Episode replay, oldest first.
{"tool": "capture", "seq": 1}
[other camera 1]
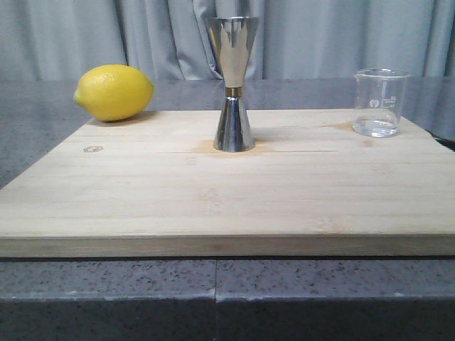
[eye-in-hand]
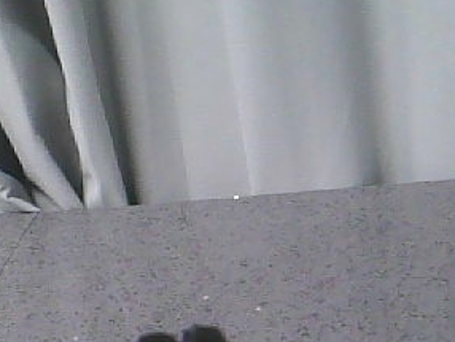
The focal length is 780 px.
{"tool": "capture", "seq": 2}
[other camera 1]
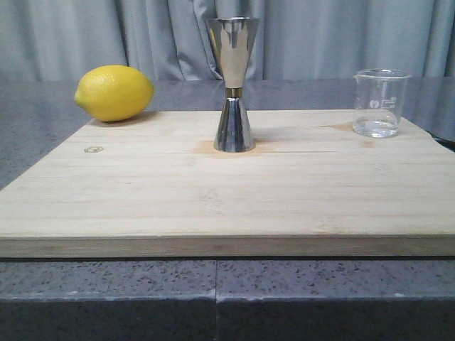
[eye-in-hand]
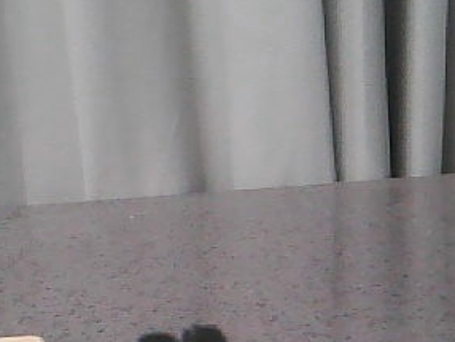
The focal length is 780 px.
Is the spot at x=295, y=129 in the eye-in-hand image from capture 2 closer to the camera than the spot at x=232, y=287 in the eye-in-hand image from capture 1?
No
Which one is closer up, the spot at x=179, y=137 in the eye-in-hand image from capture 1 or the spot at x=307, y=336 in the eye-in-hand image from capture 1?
The spot at x=307, y=336 in the eye-in-hand image from capture 1
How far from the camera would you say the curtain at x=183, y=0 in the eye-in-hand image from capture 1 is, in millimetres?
635 millimeters
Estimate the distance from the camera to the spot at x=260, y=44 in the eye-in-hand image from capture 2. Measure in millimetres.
699 millimeters
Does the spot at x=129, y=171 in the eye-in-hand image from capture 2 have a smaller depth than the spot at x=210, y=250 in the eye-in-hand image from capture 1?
No
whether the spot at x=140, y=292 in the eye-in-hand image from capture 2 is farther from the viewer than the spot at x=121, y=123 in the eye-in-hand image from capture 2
No
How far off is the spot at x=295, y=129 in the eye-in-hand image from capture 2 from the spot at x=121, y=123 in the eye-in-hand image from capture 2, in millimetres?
159 millimeters
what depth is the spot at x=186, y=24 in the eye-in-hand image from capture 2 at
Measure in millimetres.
703 millimeters
